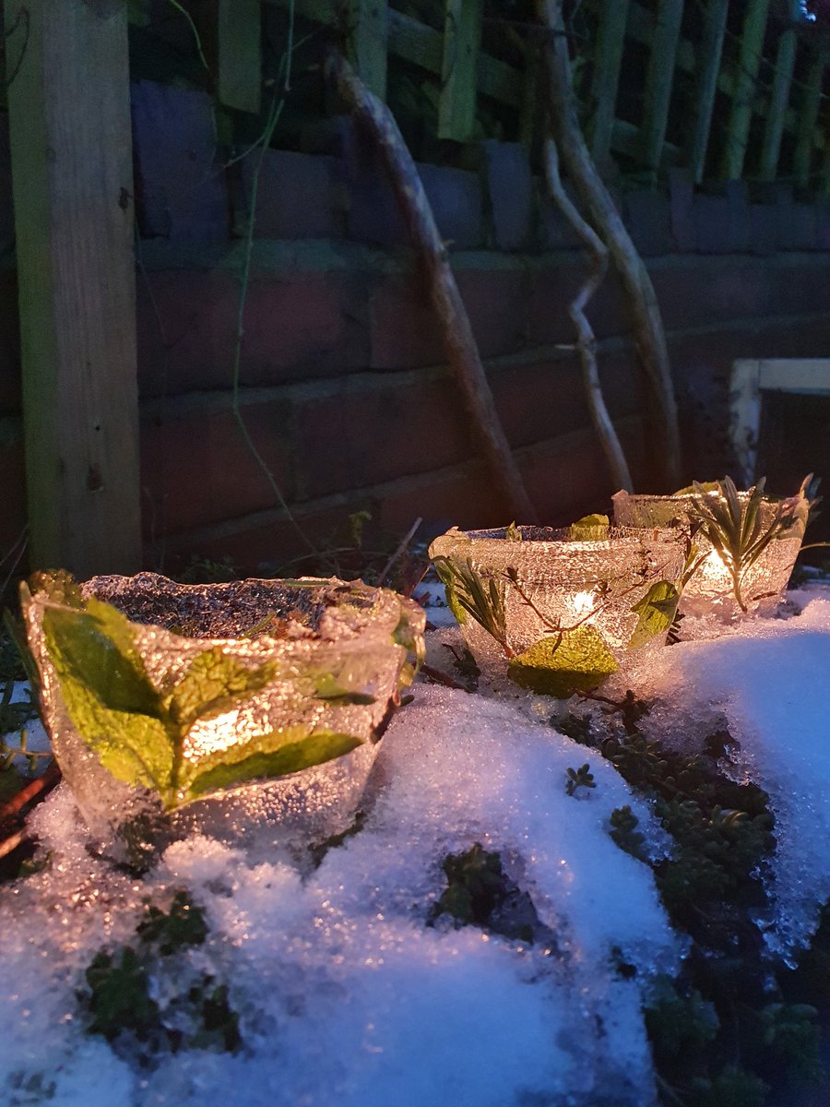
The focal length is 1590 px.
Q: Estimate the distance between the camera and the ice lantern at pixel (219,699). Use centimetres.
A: 49.0
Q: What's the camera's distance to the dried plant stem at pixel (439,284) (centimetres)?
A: 113.9
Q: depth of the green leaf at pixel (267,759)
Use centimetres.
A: 49.2
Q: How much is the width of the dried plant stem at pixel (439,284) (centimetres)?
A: 1.8
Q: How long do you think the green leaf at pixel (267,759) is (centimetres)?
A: 5.5
